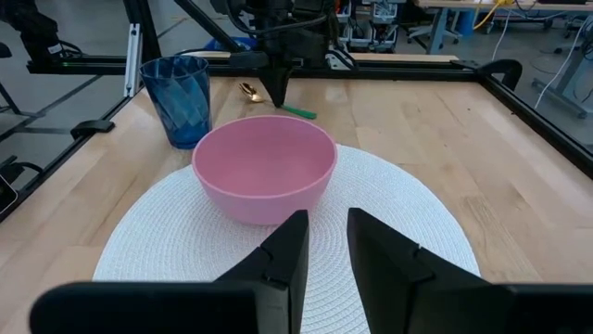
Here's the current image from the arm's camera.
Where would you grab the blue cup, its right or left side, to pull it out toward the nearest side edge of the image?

left

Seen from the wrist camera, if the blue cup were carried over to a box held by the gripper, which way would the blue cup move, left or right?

right

